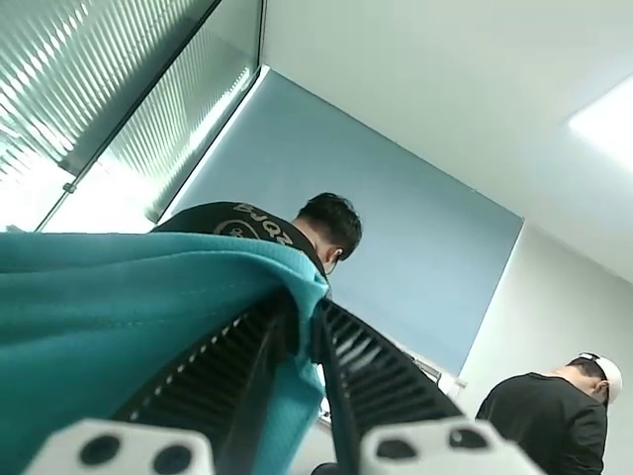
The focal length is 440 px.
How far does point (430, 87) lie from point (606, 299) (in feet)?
6.78

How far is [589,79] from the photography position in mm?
1805

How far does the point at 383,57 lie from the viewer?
2.21 m

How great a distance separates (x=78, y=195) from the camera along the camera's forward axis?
1.47m

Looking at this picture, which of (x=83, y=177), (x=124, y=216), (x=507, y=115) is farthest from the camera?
(x=507, y=115)

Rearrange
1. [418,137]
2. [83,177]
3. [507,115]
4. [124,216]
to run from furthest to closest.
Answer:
[418,137] → [507,115] → [124,216] → [83,177]

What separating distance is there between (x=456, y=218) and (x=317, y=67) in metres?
1.30

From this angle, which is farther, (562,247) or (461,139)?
(562,247)

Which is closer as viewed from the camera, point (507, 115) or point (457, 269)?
point (507, 115)

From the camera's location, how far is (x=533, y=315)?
9.858ft

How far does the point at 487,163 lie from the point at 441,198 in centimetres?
40.2

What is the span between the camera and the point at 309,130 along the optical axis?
2.77 metres

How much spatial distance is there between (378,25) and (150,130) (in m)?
1.11

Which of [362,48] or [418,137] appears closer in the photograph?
[362,48]

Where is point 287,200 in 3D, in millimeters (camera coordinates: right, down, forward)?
(-237, -228, 2707)

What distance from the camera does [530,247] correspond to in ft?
9.98

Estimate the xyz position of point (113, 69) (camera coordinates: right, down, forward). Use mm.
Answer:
(-626, -494, 1315)

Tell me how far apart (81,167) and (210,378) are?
1549 mm

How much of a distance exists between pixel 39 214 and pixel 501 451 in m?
1.57

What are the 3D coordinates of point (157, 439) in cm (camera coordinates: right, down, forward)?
(-2.7, 3.2, 7.1)

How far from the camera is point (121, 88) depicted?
1395mm

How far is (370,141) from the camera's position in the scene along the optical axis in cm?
285.5

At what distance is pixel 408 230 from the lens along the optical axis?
286.2cm
